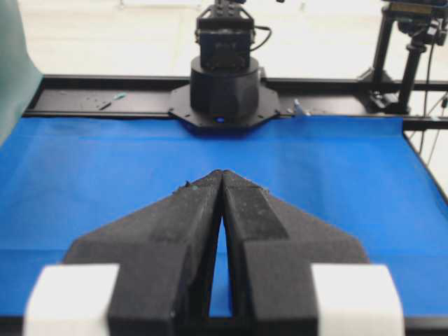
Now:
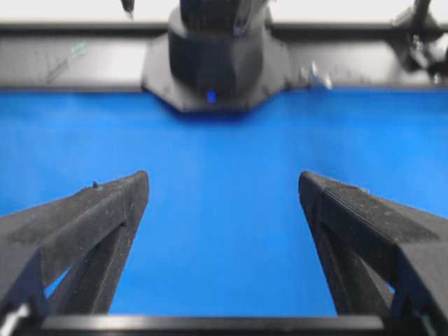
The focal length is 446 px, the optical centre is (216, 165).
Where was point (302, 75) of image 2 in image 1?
[288, 111]
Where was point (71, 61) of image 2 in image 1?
[114, 102]
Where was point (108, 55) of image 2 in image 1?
[142, 99]
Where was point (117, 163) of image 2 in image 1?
[150, 160]
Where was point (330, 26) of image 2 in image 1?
[310, 83]
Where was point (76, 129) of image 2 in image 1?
[120, 140]
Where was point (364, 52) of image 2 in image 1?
[336, 100]
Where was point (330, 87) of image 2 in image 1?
[308, 116]
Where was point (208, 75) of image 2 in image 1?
[218, 104]
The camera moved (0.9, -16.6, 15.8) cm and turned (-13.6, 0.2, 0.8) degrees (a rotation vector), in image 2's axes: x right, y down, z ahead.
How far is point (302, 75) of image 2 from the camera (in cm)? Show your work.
In image 1: (288, 111)
Lens distortion: small
With the camera's turn undone = (288, 111) rotated by (13.6, -0.2, -0.8) degrees = (289, -3)
Shift in y = -3 - 75 = -78 px
Pixels from centre = -3 - 165 = -168 px
Depth = (focal length * move down - pixels from centre * move ahead) / shift = (446 * (-16.6) - (-168) * 15.8) / (-78) = (-7403.6 - (-2654.4)) / (-78) = -4749.2 / (-78) = 60.9 cm
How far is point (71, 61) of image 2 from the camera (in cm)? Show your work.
In image 1: (114, 102)
Lens distortion: small
With the camera's turn undone = (114, 102) rotated by (13.6, -0.2, -0.8) degrees = (104, -10)
Shift in y = -10 - 61 = -71 px
Pixels from centre = -10 - 165 = -175 px
Depth = (focal length * move down - pixels from centre * move ahead) / shift = (446 * (-16.6) - (-175) * 15.8) / (-71) = (-7403.6 - (-2765)) / (-71) = -4638.6 / (-71) = 65.3 cm
